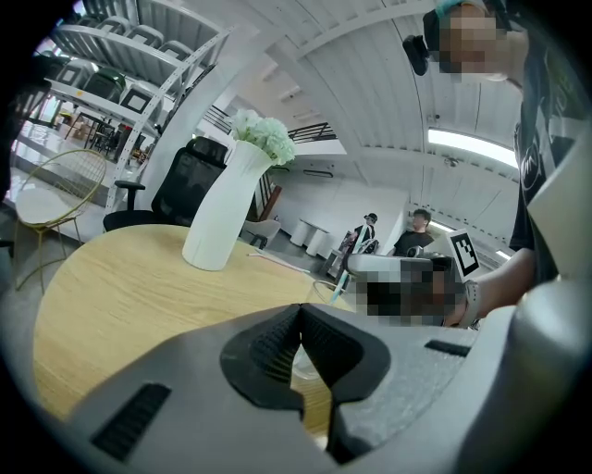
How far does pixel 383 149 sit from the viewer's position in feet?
6.797

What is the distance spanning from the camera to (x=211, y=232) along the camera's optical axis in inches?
8.52

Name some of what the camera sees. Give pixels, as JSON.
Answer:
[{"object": "cup", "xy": [323, 290]}]

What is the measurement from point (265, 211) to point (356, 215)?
242.6 centimetres

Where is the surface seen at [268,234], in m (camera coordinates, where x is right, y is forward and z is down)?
(-0.279, 1.375, -0.021)

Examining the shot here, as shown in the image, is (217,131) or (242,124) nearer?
(242,124)

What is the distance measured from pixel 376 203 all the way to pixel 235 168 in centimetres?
366.6

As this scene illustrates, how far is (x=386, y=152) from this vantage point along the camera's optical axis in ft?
6.718

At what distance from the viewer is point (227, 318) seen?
156mm

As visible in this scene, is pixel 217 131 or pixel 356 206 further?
pixel 217 131

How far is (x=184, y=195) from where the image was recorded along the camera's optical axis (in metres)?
0.847

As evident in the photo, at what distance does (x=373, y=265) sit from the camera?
0.145m

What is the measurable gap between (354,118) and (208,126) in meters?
5.770

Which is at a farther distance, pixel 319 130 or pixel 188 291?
pixel 319 130

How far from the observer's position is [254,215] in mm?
3954

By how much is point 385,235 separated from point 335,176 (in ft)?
7.605

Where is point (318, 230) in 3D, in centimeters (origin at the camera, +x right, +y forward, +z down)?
(57.0, 360.0, -15.2)

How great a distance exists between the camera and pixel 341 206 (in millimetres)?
3697
